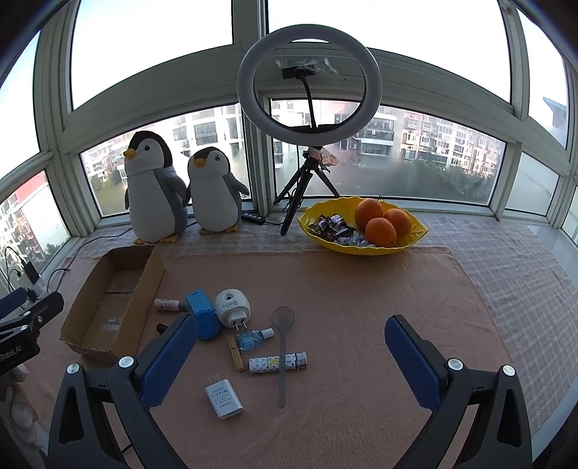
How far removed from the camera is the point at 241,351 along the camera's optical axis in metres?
0.31

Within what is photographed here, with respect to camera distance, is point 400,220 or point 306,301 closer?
point 306,301

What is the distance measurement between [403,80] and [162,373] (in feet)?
2.01

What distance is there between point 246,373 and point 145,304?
0.23 metres

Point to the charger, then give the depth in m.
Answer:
(224,398), 0.231 m

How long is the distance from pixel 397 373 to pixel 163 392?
1.023 ft

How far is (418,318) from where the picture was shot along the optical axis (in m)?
0.33

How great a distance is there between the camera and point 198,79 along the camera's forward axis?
35.2cm

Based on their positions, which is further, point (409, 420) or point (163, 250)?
point (163, 250)

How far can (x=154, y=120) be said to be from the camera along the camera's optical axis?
437mm

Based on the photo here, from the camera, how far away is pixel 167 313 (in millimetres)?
359

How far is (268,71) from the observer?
0.35m

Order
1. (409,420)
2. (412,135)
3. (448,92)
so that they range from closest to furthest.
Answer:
1. (409,420)
2. (448,92)
3. (412,135)

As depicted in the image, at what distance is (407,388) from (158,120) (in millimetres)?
778

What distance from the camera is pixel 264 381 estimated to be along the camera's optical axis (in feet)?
0.89

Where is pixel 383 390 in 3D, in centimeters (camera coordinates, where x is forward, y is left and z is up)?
(24.8, -13.0, -19.3)

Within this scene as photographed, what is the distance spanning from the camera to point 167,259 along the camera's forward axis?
1.559 feet

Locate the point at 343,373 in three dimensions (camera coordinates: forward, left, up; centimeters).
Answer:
(27.5, -7.5, -17.2)
